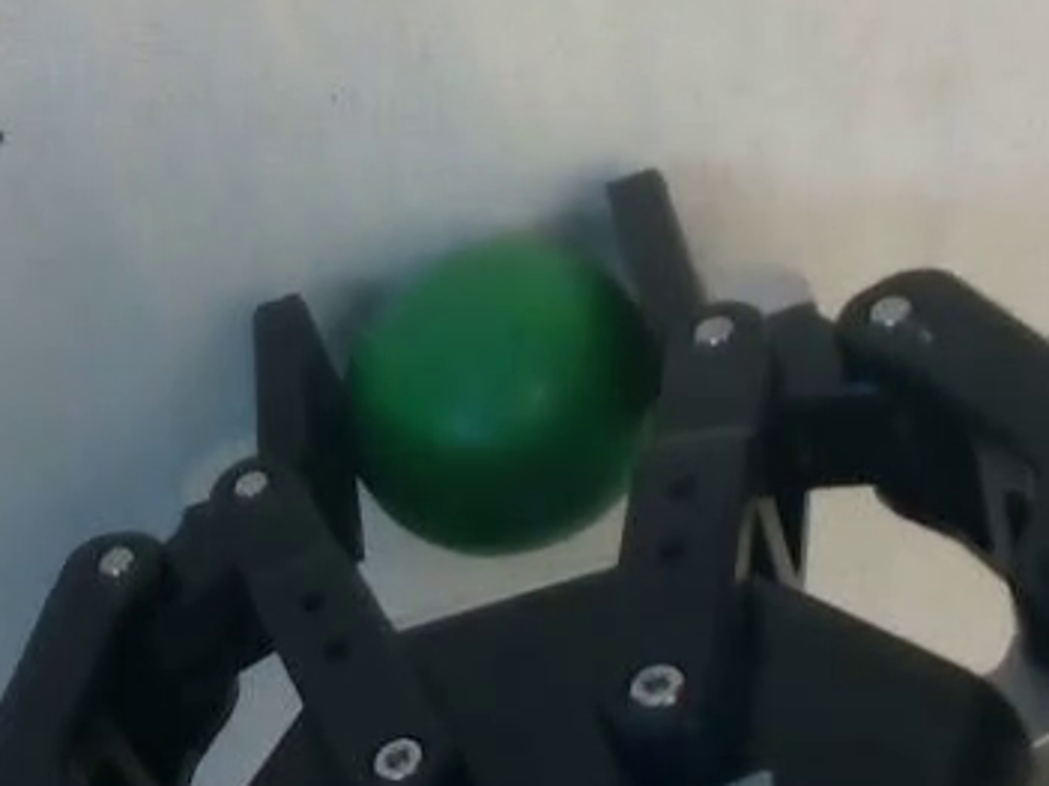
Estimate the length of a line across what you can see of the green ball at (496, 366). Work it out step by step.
Physical size ≈ 4.3 cm
Edges: (464, 247), (545, 544)
Size in pixels = √((545 − 464)² + (544 − 247)²) = 308 px
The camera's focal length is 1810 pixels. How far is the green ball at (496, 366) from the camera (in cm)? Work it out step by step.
Depth = focal length × physical size / size in pixels = 1810 × 4.3 / 308 = 25.3 cm
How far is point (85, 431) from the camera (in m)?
0.283
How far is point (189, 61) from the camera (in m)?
0.245
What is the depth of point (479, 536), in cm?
25.3
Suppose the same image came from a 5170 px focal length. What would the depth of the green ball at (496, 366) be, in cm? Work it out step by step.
Depth = focal length × physical size / size in pixels = 5170 × 4.3 / 308 = 72.2 cm
